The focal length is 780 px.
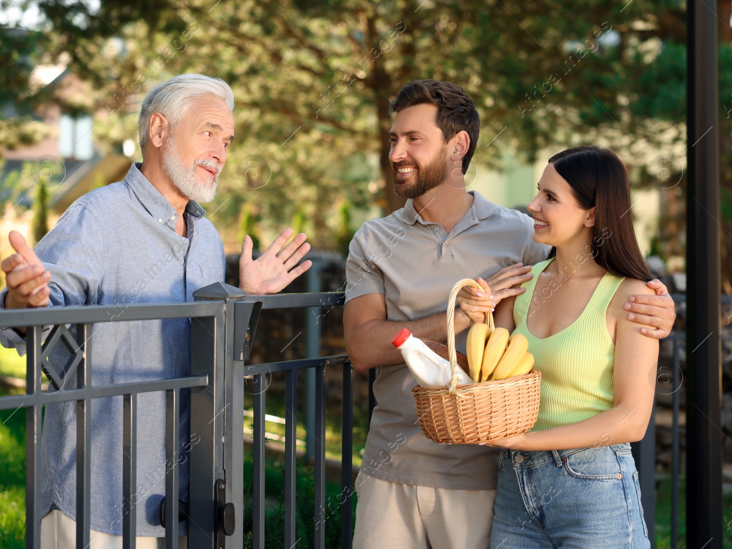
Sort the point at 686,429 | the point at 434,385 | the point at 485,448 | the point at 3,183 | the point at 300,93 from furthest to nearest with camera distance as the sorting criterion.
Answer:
the point at 3,183 > the point at 300,93 > the point at 686,429 > the point at 485,448 > the point at 434,385

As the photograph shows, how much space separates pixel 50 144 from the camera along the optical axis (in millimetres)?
24434

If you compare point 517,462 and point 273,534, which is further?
point 273,534

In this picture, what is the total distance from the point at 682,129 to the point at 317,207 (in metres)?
12.0

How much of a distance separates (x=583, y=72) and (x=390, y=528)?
680 centimetres

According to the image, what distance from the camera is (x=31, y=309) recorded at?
5.55 ft

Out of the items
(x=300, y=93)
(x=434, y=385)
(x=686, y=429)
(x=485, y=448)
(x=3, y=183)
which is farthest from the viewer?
(x=3, y=183)

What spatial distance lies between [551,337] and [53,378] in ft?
4.28

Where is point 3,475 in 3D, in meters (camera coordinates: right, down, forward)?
(-2.38, 1.32, 5.11)

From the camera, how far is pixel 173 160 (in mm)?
2522

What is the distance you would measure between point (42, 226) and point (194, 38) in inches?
161

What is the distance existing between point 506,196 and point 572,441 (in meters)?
20.9

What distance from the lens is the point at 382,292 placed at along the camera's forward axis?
8.50 ft

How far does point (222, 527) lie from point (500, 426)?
847 millimetres

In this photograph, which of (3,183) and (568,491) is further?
(3,183)

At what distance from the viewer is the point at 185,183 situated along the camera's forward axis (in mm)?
2507

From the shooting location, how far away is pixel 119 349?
226cm

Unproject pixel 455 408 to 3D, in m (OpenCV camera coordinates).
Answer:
(0.22, 0.32, 1.89)

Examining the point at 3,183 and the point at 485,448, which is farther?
the point at 3,183

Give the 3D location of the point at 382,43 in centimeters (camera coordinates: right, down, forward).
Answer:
(21, -288, 975)

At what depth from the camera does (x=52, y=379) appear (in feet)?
5.94

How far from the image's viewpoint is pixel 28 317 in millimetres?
1689

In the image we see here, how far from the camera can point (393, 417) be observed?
8.24 ft
